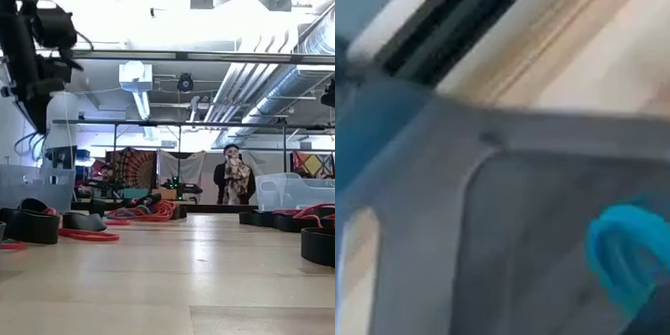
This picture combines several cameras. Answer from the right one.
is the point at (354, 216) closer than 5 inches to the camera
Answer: No
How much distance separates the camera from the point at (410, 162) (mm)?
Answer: 299 millimetres
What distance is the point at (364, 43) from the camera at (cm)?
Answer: 30.3 centimetres
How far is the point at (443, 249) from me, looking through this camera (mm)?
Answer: 288 millimetres
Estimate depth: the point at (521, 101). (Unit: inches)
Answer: 11.2 inches
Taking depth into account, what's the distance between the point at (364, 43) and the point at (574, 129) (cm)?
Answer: 10.0 centimetres
